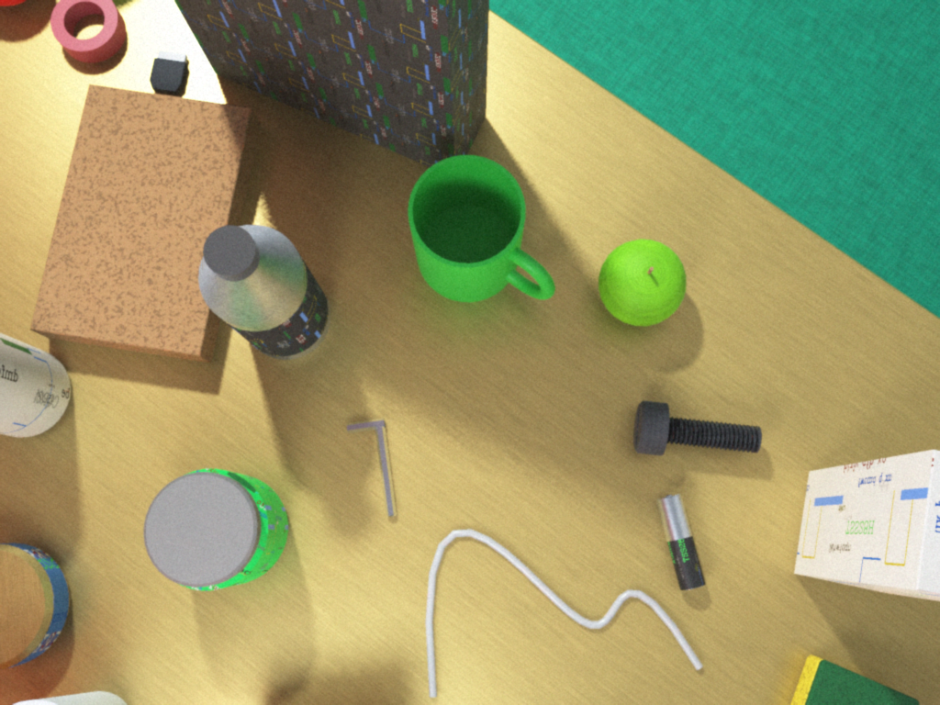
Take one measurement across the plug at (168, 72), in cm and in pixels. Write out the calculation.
True size ≈ 3.3 cm
Endpoints: (165, 92), (173, 52)
Apparent size = sqrt((173 - 165)^2 + (92 - 52)^2) = 41 px
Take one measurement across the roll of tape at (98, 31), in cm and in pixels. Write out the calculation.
True size ≈ 5.4 cm
Endpoints: (52, 31), (126, 31)
Apparent size = 126 - 52 = 74 px
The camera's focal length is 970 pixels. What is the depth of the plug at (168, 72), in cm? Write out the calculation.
Distance = focal length * true size / apparent size = 970 * 3.3 / 41 = 78.1 cm
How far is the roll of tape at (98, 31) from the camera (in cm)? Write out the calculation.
Distance = focal length * true size / apparent size = 970 * 5.4 / 74 = 70.8 cm
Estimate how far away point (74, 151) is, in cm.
72.1
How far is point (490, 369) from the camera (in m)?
0.723
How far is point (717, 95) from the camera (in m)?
1.407
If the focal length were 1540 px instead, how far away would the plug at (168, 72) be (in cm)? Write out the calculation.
Distance = focal length * true size / apparent size = 1540 * 3.3 / 41 = 124.0 cm
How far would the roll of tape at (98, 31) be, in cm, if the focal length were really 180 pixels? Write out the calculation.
Distance = focal length * true size / apparent size = 180 * 5.4 / 74 = 13.1 cm
